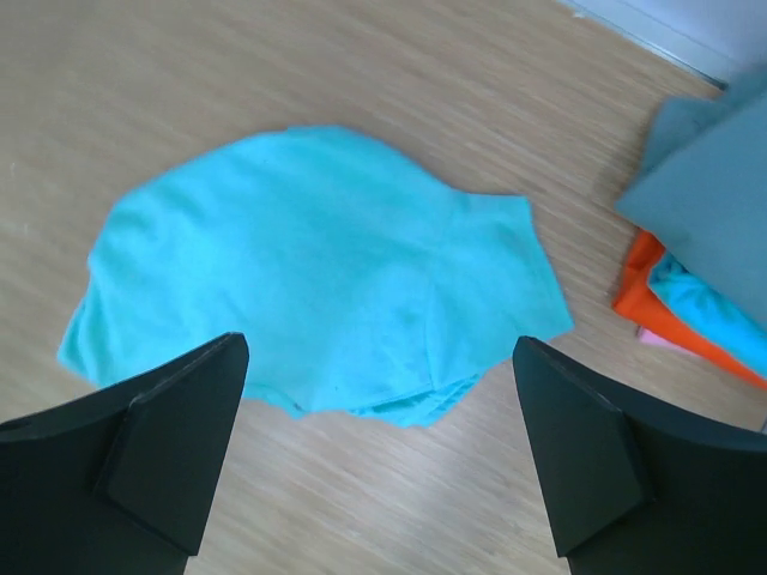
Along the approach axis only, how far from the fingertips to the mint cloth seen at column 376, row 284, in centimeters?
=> Approximately 18.9 centimeters.
